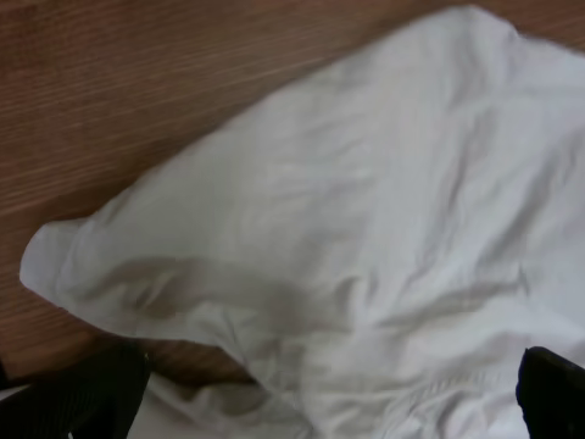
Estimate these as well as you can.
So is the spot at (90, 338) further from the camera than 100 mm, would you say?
Yes.

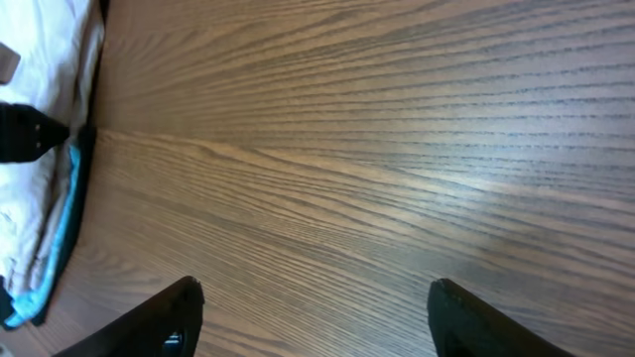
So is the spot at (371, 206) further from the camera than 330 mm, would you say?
No.

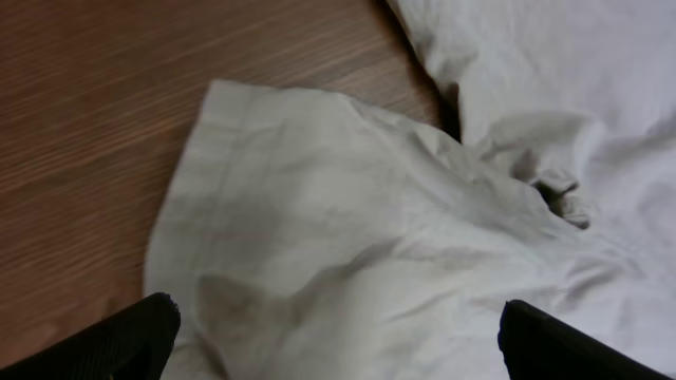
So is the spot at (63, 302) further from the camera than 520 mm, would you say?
No.

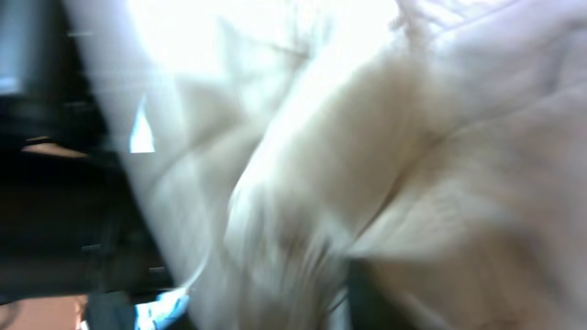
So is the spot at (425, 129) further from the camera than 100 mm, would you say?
Yes.

